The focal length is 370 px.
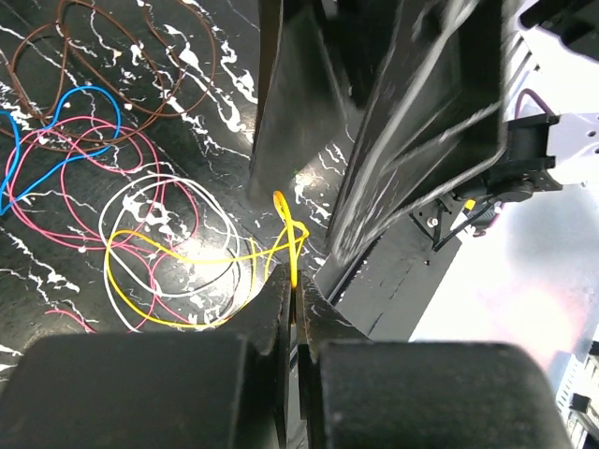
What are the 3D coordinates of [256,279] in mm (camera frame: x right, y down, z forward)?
(-47, 54, 387)

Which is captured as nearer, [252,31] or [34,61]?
[34,61]

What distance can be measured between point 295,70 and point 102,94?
25.3 centimetres

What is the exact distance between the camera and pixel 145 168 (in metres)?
0.341

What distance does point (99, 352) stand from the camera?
33 mm

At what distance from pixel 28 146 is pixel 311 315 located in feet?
1.060

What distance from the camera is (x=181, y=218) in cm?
35.4

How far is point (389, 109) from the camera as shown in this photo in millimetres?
111

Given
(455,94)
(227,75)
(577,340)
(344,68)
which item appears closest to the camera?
(455,94)

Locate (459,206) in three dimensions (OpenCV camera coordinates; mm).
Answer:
(225, -31, 516)

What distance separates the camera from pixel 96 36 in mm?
326

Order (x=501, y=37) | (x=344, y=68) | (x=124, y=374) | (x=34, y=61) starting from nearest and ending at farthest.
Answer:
(x=124, y=374)
(x=501, y=37)
(x=344, y=68)
(x=34, y=61)

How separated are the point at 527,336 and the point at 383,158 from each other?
24.56 inches

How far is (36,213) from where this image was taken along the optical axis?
0.301 meters

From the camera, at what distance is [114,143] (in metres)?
0.330

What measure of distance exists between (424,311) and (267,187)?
393 millimetres

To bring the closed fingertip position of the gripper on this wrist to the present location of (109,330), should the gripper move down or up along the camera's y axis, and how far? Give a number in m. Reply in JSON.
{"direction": "down", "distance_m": 0.072}

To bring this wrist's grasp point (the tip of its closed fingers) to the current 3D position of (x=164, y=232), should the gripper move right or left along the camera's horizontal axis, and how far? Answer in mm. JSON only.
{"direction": "left", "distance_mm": 128}

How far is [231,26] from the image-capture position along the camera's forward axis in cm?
38.5

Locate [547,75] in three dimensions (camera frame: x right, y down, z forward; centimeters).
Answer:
(44.3, -27.4, 64.6)

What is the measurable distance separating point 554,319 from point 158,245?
66.5cm

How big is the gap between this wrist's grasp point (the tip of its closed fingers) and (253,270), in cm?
24.3

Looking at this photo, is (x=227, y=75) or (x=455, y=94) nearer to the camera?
(x=455, y=94)

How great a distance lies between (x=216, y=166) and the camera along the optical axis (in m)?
0.372

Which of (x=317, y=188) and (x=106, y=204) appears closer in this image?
(x=106, y=204)

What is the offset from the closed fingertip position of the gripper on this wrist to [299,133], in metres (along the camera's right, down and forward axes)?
(0.001, -0.063, 0.021)

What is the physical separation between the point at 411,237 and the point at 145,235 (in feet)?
1.065
